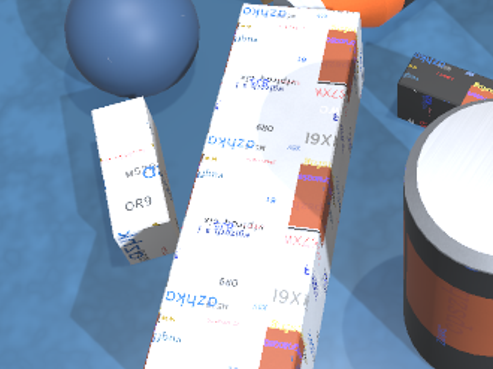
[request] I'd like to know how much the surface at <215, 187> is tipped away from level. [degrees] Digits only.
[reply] 0
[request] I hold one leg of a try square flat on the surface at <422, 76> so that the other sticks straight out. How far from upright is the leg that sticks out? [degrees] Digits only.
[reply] 0
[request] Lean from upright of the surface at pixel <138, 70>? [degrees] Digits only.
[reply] 14
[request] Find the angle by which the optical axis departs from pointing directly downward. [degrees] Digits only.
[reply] 31
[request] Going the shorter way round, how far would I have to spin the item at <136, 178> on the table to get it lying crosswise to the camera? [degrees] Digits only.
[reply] 77
